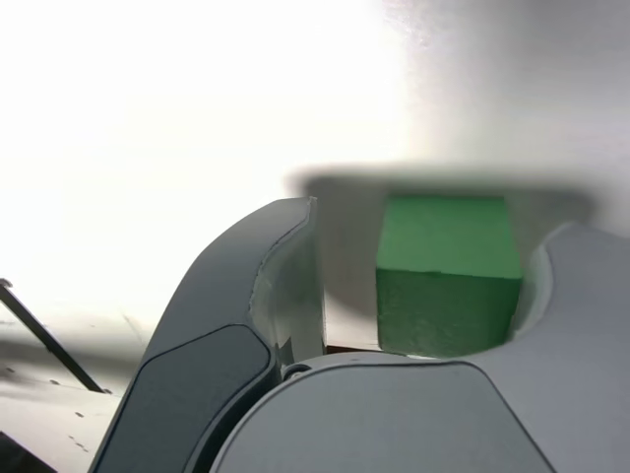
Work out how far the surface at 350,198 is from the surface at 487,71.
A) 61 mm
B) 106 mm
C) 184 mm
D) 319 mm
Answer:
A
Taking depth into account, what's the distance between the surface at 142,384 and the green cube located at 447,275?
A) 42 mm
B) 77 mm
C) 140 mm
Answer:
B
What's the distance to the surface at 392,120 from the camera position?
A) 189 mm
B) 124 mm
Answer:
B
